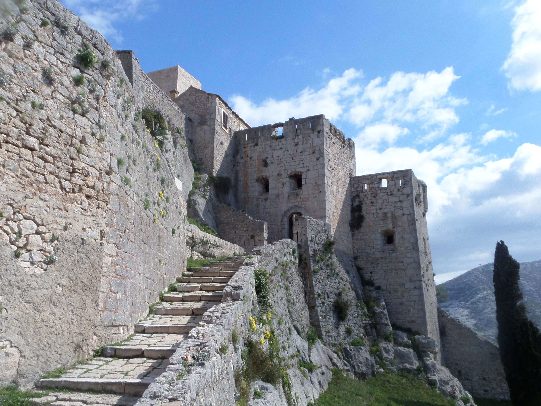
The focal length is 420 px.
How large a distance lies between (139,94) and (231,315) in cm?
851

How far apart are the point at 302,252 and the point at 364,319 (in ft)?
15.4

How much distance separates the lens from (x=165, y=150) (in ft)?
62.2

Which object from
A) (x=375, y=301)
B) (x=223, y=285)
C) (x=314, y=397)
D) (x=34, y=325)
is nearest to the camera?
(x=34, y=325)

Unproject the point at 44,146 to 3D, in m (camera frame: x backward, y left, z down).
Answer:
(-6.17, 3.35, -0.84)

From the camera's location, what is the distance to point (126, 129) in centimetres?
848

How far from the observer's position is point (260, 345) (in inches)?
334

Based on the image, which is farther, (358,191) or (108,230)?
(358,191)

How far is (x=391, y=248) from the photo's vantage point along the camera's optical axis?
23144 millimetres

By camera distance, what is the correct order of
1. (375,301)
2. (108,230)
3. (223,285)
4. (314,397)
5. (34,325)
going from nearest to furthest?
(34,325), (108,230), (223,285), (314,397), (375,301)

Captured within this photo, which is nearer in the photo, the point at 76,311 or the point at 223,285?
the point at 76,311

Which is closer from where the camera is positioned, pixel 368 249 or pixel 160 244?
pixel 160 244

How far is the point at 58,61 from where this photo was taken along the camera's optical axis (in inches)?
262

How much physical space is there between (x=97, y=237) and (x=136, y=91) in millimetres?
6078

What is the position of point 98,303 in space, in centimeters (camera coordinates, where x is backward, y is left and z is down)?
(-665, 277, 161)

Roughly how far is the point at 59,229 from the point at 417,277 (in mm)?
19665

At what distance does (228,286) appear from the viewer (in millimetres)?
8712

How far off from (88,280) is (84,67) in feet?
11.9

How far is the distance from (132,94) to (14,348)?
5.80 metres

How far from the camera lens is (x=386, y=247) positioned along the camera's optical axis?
76.4ft

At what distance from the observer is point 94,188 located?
697 centimetres

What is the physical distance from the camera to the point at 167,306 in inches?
357

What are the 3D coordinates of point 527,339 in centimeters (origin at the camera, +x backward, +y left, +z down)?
(-1903, -1163, 618)
